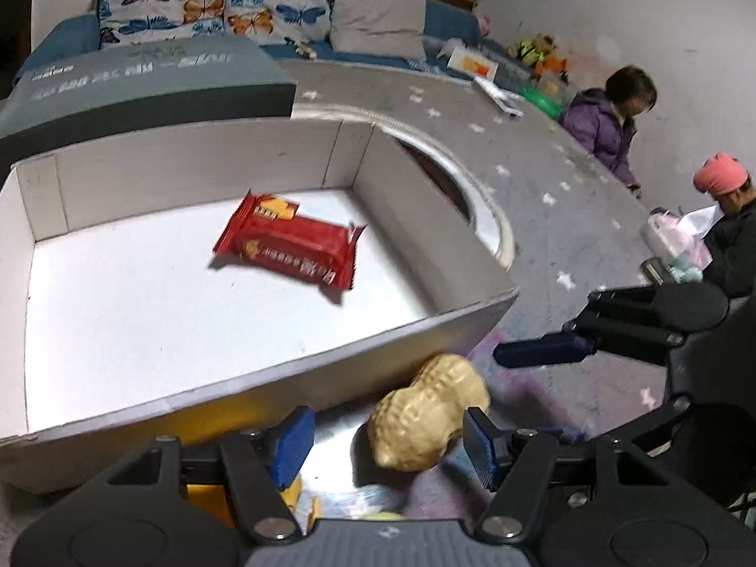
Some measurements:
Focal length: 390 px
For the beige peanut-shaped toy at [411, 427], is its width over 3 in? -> Nope
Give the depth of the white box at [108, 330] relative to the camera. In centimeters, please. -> 17.4
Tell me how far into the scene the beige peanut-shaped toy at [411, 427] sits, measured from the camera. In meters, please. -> 0.165
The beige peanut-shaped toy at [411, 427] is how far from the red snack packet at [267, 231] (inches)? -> 5.5
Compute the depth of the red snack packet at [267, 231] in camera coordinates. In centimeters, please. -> 21.7
